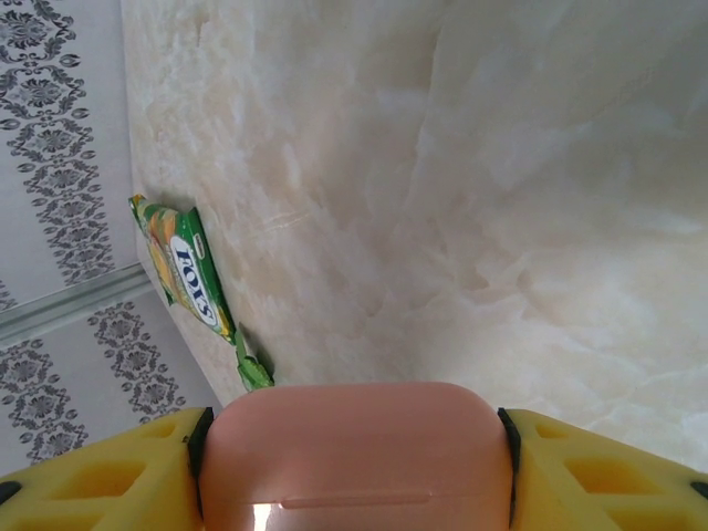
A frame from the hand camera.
Euclidean the coral-pink rounded plastic charging case seen at (x=354, y=454)–the point at (x=48, y=364)	73 centimeters
distance camera to the coral-pink rounded plastic charging case seen at (x=354, y=454)	7 centimeters
the point at (x=413, y=481) distance from the point at (x=518, y=41)	12 centimeters
distance from camera to the point at (x=48, y=364)	63 centimeters
camera-to-point at (x=430, y=315) distance	20 centimeters
the point at (x=413, y=481) depth value	7 centimeters
range to the point at (x=459, y=499)	7 centimeters
the point at (x=518, y=41) depth (from camera)	12 centimeters
